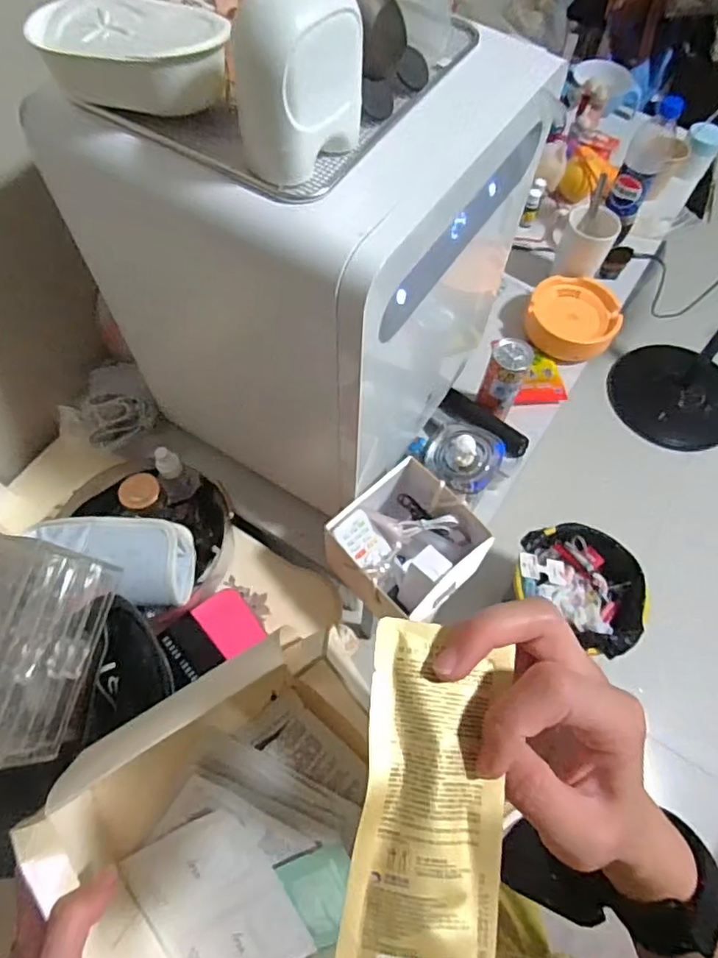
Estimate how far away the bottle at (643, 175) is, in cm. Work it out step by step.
Edges: (678, 96), (615, 246)
Real size ≈ 25.4 cm
Size in pixels = √((678 - 615)² + (246 - 96)²) = 163 px
Focal length ≈ 560 px
Distance from the camera = focal length × real size / size in pixels = 560 × 25.4 / 163 = 87.3 cm
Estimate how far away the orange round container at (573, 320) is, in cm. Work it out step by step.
Edges: (524, 320), (623, 320)
Real size ≈ 15.2 cm
Size in pixels = 623 - 524 = 99 px
Distance from the camera = focal length × real size / size in pixels = 560 × 15.2 / 99 = 86.0 cm
